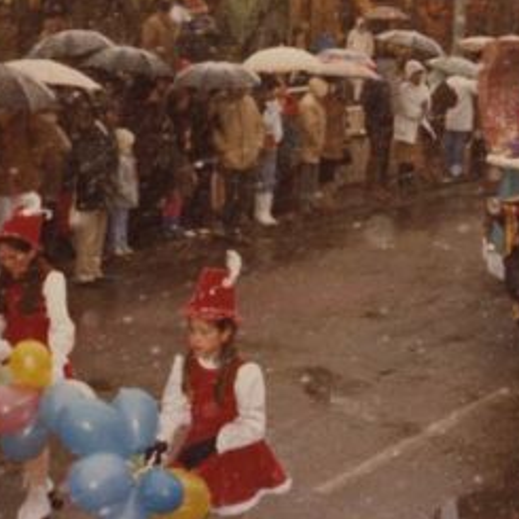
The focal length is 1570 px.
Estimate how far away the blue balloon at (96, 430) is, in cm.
612.5
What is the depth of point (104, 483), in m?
5.887
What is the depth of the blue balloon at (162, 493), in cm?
591.0
